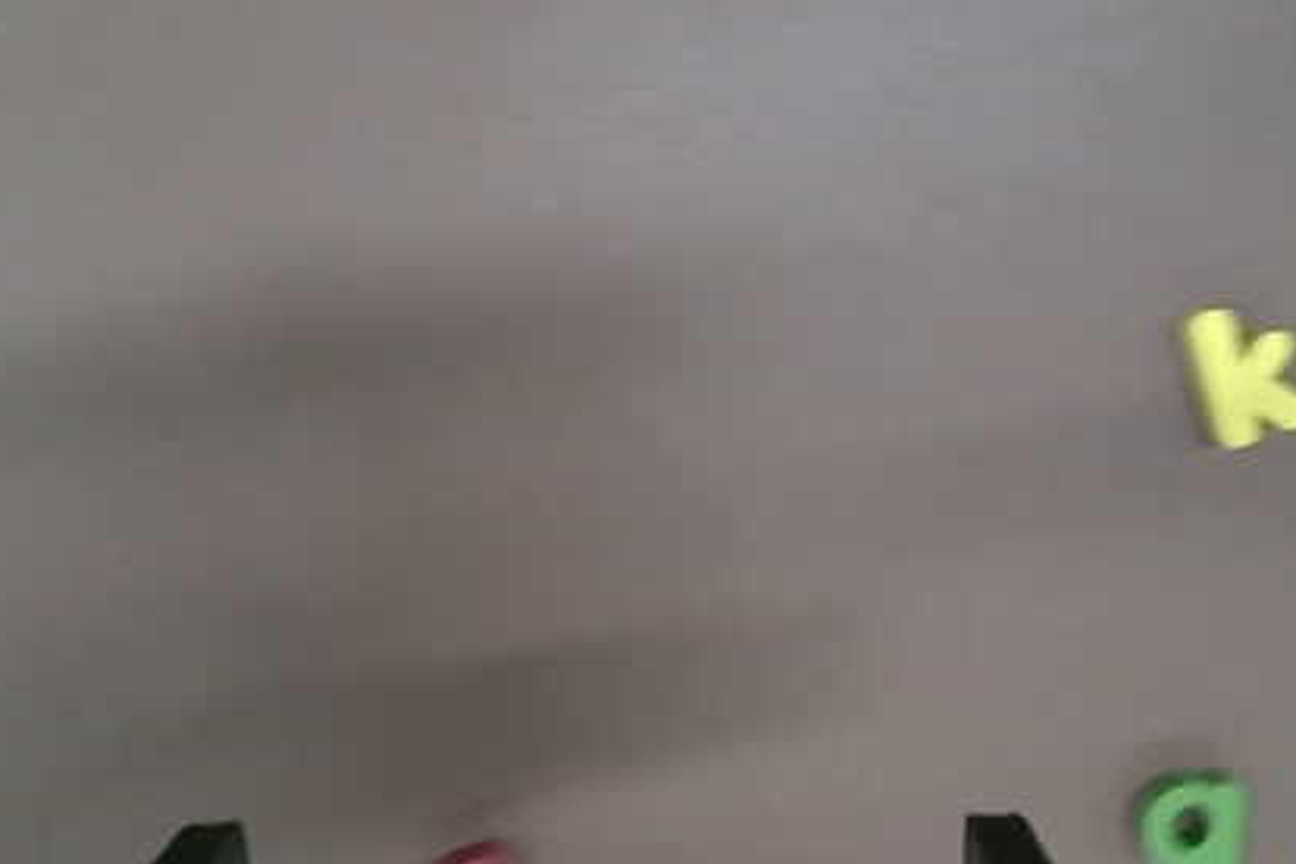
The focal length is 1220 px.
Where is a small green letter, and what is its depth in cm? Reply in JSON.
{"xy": [1194, 812], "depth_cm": 30.1}
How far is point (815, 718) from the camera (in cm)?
29.2
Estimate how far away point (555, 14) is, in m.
0.263
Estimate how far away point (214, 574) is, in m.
0.278
